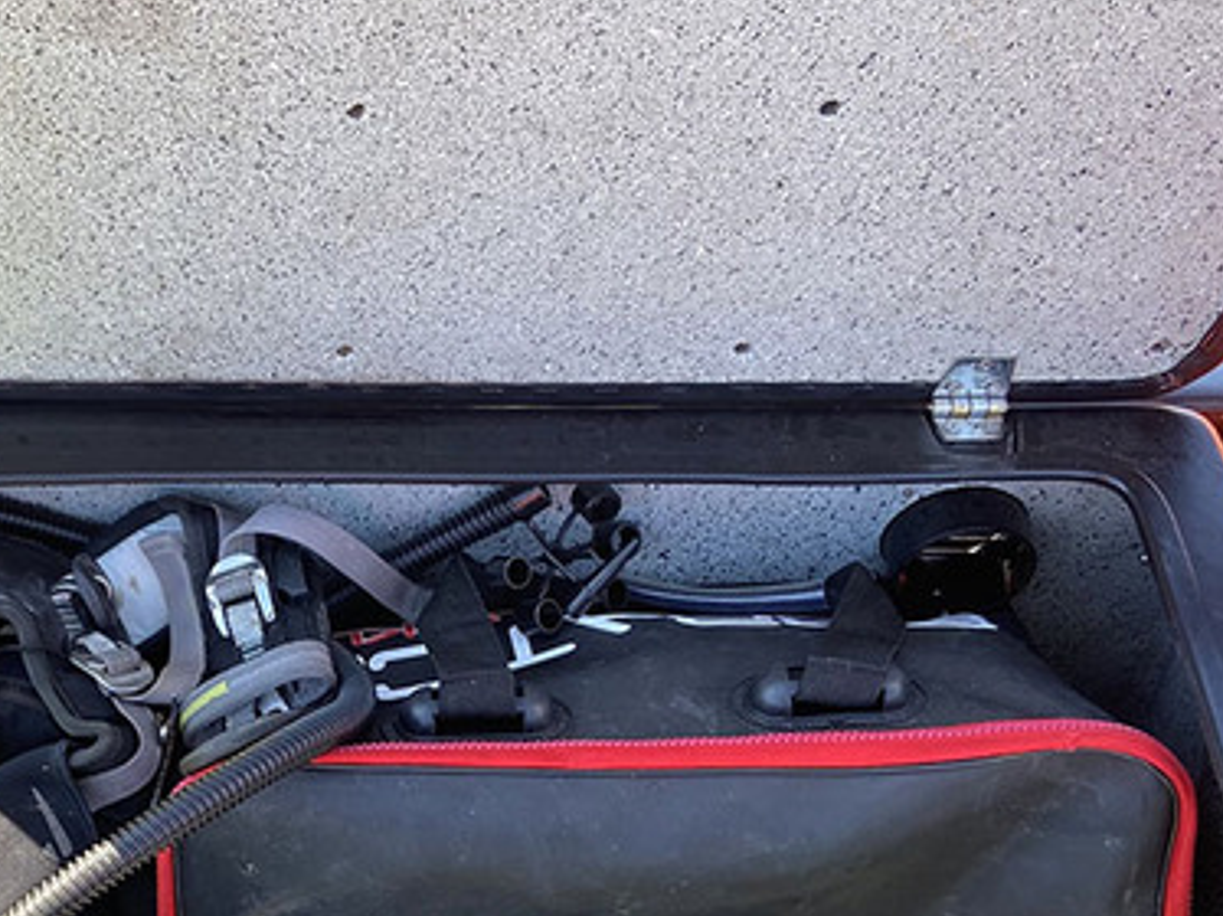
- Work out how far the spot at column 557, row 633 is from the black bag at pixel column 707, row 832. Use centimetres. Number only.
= 15.6
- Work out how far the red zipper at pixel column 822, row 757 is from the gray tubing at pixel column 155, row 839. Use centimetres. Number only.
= 31.9
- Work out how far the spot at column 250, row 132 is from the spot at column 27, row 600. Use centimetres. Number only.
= 26.0
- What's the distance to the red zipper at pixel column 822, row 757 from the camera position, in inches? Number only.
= 50.4
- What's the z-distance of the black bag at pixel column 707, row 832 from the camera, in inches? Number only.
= 50.3
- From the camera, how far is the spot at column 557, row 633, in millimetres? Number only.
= 1377
